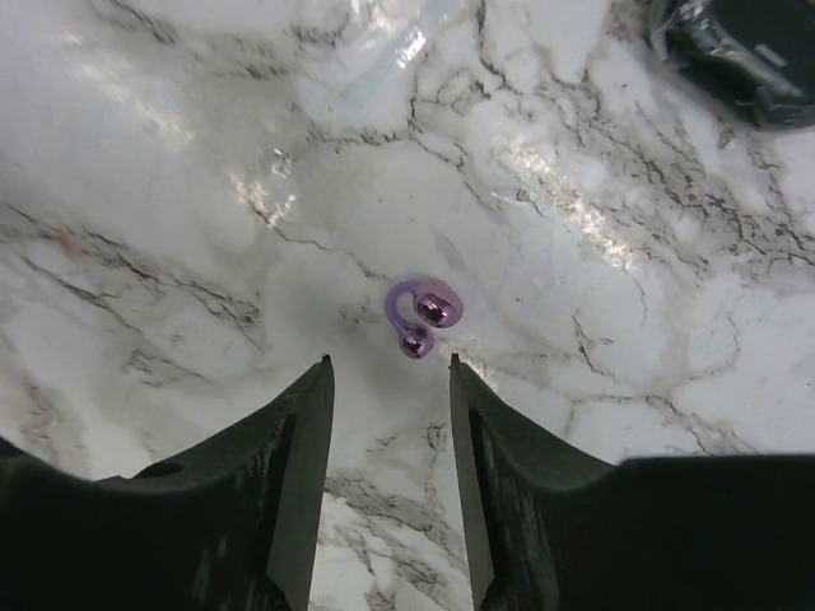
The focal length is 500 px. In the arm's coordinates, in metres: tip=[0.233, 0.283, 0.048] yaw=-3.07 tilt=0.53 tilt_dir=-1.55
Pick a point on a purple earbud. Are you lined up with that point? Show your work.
Purple earbud: at (439, 308)
Spot straight below the gripper: (391, 323)
Error right in the picture ≈ 0.017 m
Error up in the picture ≈ 0.006 m
Picture right, in the arm's axes = (cos(yaw), sin(yaw)) = (cos(-3.07), sin(-3.07)) = (-0.997, -0.072)
Picture up, in the arm's axes = (-sin(yaw), cos(yaw)) = (0.072, -0.997)
Move = error right · picture right + error up · picture up = 0.017 · (-0.997, -0.072) + 0.006 · (0.072, -0.997) = (-0.017, -0.007) m
Goal = tip + move = (0.233, 0.283) + (-0.017, -0.007) = (0.216, 0.276) m
Length of the move = √((-0.017)² + (-0.007)²) = 0.018 m
Lined up (within 0.02 m)? 0.018 < 0.02, so yes
